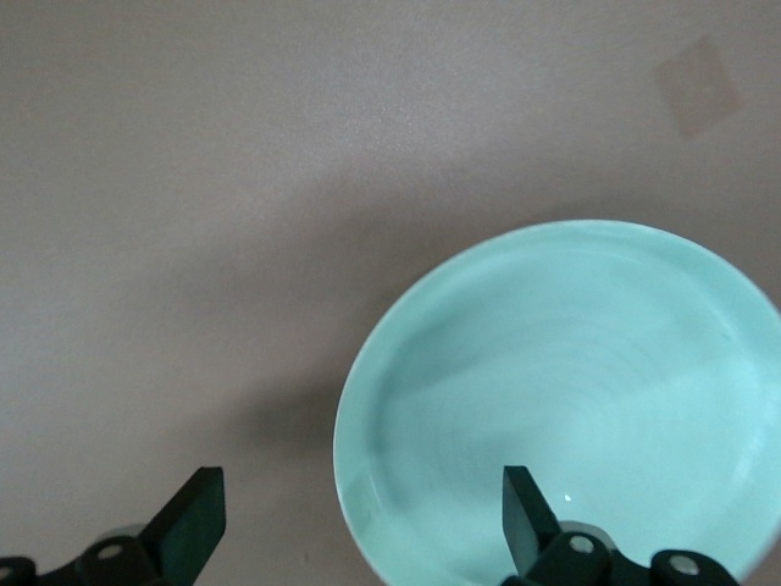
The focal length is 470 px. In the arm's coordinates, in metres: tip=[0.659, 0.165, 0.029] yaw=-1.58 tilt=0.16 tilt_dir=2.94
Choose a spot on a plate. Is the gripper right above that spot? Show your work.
Plate: pixel (601, 354)
Spot straight below the gripper: (371, 430)
Gap right in the picture ≈ 0.094 m
Gap up in the picture ≈ 0.032 m
Picture right, in the arm's axes = (cos(yaw), sin(yaw)) = (cos(-1.58), sin(-1.58)) = (-0.009, -1.000)
Picture up, in the arm's axes = (-sin(yaw), cos(yaw)) = (1.000, -0.009)
Move = gap right · picture right + gap up · picture up = 0.094 · (-0.009, -1.000) + 0.032 · (1.000, -0.009) = (0.031, -0.094) m
Goal = tip + move = (0.659, 0.165) + (0.031, -0.094) = (0.690, 0.071) m
Distance to move = √(0.031² + (-0.094)²) = 0.099 m
Lined up (within 0.02 m)? 0.099 ≥ 0.02, so no
